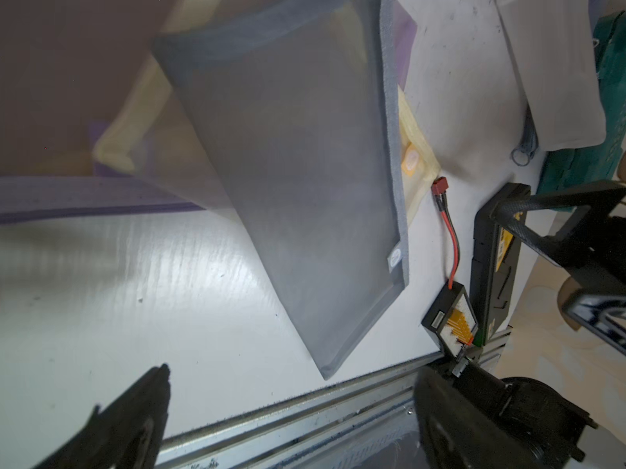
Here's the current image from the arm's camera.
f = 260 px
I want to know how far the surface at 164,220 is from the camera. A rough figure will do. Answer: 13 centimetres
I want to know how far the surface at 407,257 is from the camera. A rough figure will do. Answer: 27 centimetres
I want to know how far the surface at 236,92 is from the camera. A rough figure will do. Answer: 12 centimetres
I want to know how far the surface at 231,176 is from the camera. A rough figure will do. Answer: 14 centimetres
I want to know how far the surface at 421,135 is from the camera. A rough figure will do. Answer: 22 centimetres
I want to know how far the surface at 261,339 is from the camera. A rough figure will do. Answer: 19 centimetres
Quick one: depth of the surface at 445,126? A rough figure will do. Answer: 25 centimetres
